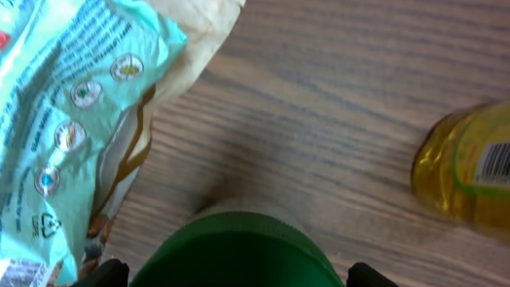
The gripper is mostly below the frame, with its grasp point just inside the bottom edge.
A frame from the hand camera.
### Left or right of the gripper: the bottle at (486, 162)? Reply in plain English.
Right, that's it.

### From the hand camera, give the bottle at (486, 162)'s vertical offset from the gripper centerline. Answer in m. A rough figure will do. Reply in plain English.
Roughly 0.02 m up.

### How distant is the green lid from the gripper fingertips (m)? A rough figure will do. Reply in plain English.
0.02 m.

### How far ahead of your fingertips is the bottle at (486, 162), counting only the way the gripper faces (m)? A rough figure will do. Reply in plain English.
Around 0.03 m to go.

